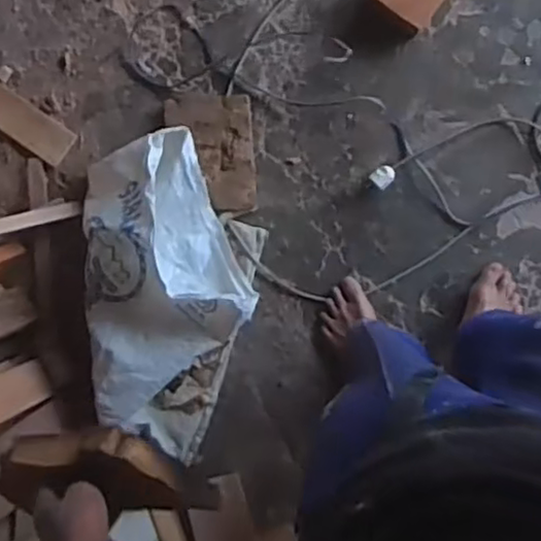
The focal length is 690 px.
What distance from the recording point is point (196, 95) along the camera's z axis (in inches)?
51.30

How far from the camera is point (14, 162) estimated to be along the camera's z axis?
138.3 centimetres

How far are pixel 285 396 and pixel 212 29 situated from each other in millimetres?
736

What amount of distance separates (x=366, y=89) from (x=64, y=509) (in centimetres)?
92.8

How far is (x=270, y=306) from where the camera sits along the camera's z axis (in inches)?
53.43

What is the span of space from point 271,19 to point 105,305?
635 mm

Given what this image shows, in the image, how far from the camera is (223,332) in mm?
1277

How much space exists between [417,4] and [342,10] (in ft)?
0.466

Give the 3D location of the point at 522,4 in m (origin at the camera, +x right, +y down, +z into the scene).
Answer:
(0.478, -0.502, 1.263)

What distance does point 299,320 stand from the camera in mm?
1365

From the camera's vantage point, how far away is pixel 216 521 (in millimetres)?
1404

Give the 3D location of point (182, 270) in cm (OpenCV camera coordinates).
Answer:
(-16.3, -0.2, 127.9)

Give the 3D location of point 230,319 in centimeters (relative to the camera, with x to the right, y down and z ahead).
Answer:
(-7.3, 8.6, 126.1)

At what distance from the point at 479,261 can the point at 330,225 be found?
286mm

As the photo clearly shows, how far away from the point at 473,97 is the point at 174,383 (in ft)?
2.609

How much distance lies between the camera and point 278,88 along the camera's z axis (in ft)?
4.319

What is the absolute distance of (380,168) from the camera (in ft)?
4.263

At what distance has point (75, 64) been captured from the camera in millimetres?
1354
